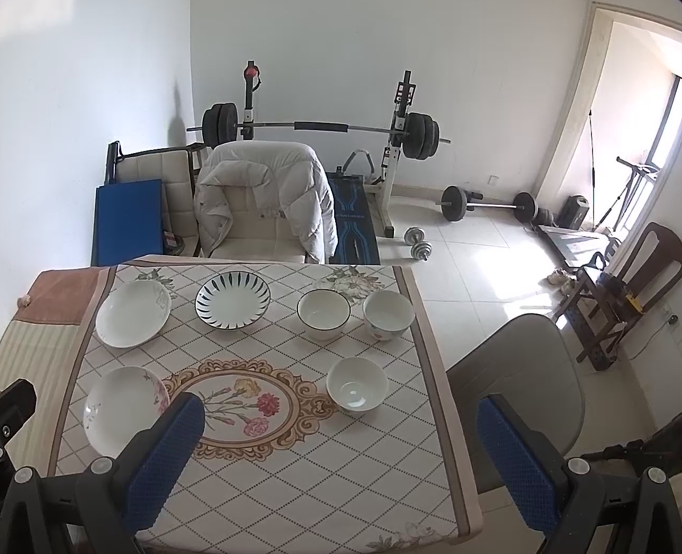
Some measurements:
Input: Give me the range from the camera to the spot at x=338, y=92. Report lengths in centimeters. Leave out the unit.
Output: 208.1
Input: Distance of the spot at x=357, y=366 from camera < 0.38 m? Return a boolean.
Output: False
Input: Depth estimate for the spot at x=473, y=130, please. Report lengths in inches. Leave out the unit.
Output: 91.1
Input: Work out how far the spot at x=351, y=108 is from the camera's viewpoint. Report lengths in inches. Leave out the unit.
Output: 85.7
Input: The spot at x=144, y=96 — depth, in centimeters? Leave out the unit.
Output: 131.4
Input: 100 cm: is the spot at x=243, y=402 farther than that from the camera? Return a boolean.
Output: False
